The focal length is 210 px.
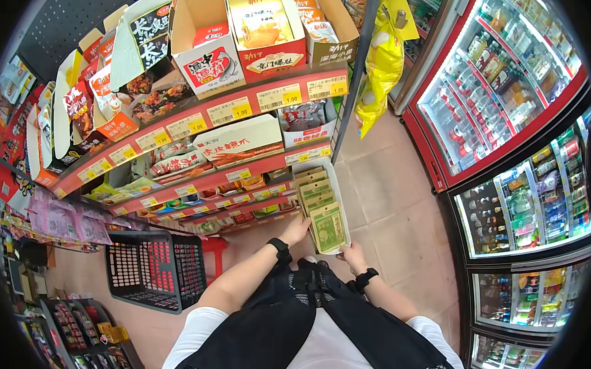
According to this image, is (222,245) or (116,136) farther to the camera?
(222,245)

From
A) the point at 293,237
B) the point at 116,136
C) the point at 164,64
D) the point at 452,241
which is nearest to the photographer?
the point at 164,64

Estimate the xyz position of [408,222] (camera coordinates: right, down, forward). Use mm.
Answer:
(838, 291, 1342)

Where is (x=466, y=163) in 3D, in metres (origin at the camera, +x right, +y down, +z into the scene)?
(1.180, -0.125, 1.038)

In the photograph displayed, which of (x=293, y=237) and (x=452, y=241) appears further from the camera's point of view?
(x=452, y=241)

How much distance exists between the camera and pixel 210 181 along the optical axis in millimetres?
496

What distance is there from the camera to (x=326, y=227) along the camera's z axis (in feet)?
1.866

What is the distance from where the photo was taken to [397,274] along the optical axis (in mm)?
1232

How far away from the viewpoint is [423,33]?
857 mm

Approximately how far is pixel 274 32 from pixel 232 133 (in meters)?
0.195

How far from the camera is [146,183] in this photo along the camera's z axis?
1.310ft

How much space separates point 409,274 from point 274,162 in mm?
1343

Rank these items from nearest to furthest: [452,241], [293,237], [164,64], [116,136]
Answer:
1. [164,64]
2. [116,136]
3. [293,237]
4. [452,241]

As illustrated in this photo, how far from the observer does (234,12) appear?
213mm

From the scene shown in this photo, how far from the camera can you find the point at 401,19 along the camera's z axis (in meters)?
0.154

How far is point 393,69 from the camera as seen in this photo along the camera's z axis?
0.664ft

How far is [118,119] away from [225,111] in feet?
0.550

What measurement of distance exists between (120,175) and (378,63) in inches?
24.85

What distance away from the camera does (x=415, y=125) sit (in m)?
1.398

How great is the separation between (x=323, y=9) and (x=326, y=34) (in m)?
0.059

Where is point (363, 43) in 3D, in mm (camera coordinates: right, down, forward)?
(92, -184, 210)

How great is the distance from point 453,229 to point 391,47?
158.1 cm
